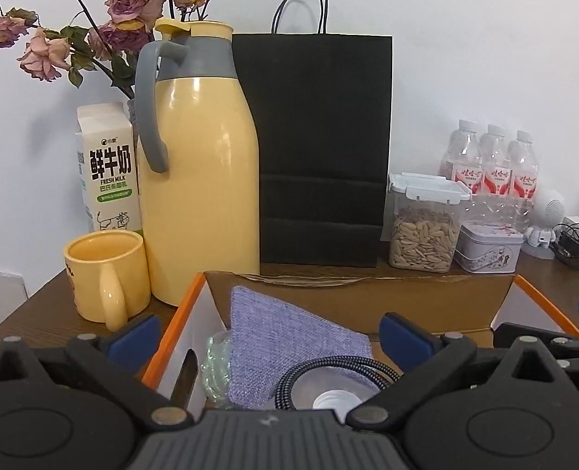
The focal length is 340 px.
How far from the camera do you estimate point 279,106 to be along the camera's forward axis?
0.445 meters

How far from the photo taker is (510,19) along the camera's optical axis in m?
0.450

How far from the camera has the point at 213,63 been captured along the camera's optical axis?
0.318 meters

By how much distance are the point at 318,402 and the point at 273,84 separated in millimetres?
396

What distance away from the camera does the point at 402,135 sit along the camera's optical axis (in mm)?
549

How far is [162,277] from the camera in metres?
0.366

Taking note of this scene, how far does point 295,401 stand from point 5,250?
87.4 cm

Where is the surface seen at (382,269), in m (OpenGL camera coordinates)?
(0.136, -0.051, -0.492)

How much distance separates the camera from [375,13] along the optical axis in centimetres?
47.5

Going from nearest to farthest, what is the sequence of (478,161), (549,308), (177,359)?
(177,359), (549,308), (478,161)

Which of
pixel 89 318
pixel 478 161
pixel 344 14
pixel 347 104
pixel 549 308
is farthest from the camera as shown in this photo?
pixel 478 161

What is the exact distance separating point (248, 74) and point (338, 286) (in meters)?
0.312

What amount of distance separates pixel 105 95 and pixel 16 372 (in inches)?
24.32

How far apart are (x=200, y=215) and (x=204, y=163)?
0.053 m

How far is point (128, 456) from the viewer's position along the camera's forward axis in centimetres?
4.4

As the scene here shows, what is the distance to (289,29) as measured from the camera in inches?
19.35

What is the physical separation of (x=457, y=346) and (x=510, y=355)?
0.017 meters

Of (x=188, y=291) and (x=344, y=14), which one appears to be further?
(x=344, y=14)

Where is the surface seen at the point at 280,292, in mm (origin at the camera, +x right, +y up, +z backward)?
(-9, -53, -315)

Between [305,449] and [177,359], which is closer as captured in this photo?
[305,449]

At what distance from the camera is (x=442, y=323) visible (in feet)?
1.087

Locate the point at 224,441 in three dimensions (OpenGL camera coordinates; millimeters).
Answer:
(-11, -36, -51)

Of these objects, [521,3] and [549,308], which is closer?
[549,308]
